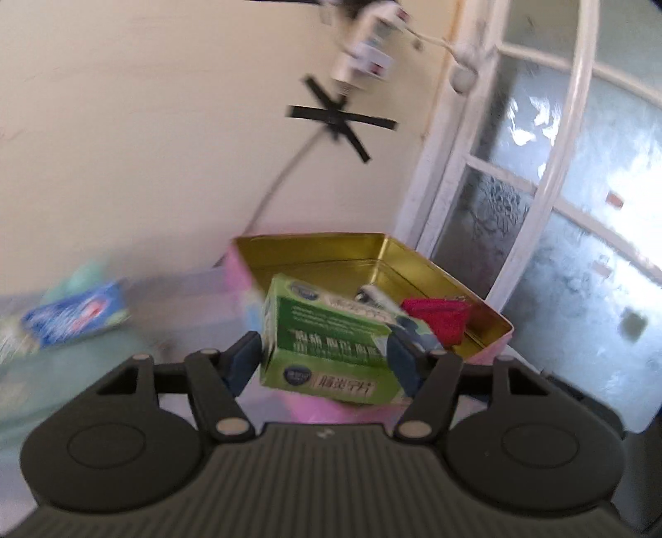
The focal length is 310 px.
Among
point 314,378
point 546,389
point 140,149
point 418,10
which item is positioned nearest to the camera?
point 546,389

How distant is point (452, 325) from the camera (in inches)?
14.31

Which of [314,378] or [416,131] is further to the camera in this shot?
[416,131]

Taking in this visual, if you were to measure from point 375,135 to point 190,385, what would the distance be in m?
0.53

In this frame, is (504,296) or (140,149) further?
(504,296)

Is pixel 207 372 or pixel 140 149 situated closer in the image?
pixel 207 372

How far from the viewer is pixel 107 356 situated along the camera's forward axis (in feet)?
0.73

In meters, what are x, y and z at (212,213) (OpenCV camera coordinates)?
(-0.159, -0.077, 0.416)

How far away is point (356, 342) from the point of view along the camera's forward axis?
0.14 meters

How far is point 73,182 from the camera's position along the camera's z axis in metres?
0.27

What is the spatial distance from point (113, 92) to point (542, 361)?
78.4cm

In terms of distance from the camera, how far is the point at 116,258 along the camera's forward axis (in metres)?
0.36

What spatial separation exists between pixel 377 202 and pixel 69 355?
57.4cm

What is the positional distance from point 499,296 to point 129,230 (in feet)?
2.02

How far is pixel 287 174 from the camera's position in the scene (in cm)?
45.6

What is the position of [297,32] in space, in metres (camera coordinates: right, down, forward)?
(-0.036, -0.323, 0.332)

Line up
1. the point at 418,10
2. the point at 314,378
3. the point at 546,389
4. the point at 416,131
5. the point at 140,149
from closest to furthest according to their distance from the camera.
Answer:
the point at 546,389 → the point at 314,378 → the point at 140,149 → the point at 418,10 → the point at 416,131

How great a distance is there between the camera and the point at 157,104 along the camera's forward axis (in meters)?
0.29

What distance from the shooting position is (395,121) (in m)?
0.52

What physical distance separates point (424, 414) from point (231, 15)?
0.43 meters

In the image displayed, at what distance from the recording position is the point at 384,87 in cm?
46.7

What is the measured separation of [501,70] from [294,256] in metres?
0.57

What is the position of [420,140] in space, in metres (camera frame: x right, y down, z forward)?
(0.203, -0.266, 0.588)
